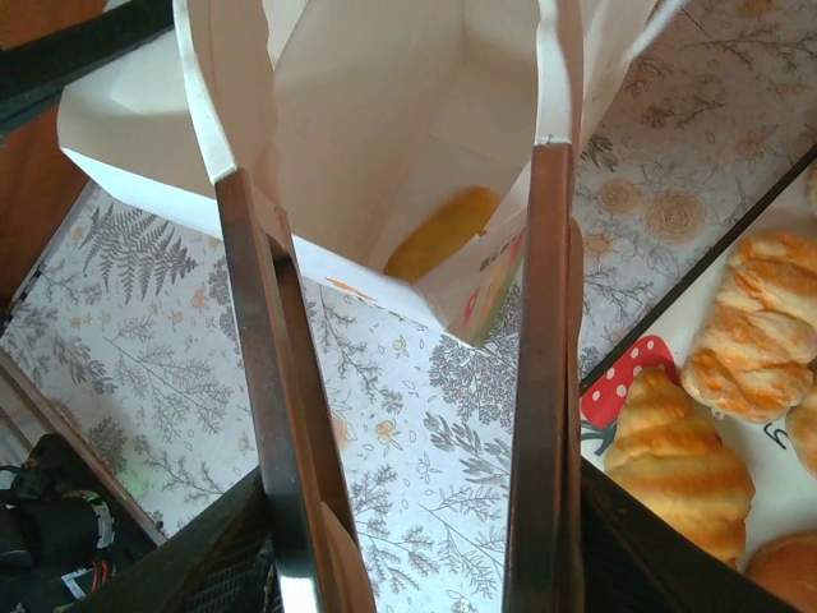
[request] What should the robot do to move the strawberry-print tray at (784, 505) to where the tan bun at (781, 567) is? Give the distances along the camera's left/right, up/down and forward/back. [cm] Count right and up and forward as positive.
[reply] -2.2, -2.3, -2.7
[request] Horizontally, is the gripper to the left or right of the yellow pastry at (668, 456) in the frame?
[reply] left
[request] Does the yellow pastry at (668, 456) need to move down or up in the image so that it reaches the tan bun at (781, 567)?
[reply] down
